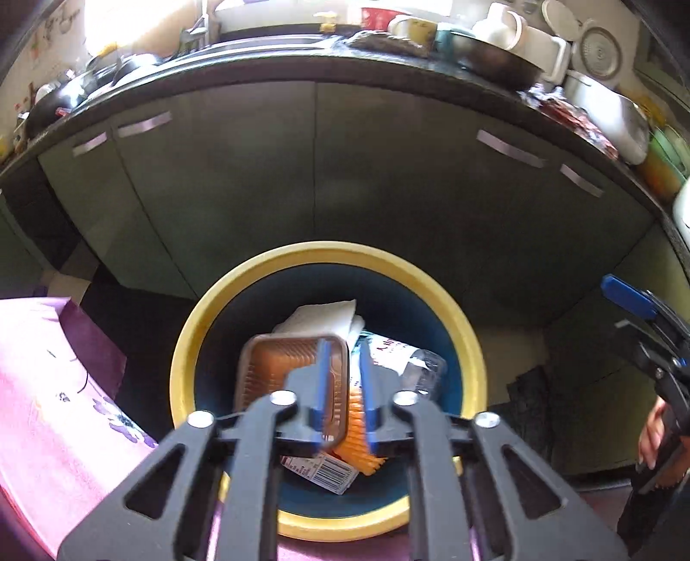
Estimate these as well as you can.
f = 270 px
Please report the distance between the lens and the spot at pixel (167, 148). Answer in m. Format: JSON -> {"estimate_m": 0.351}
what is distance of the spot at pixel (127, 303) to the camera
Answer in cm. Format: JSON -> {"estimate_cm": 78.5}
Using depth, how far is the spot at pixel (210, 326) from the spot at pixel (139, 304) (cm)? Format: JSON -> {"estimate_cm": 89.9}
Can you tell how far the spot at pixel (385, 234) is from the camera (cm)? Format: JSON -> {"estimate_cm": 51.6}
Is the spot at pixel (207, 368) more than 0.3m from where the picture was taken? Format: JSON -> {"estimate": false}
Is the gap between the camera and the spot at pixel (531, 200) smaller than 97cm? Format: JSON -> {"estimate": true}
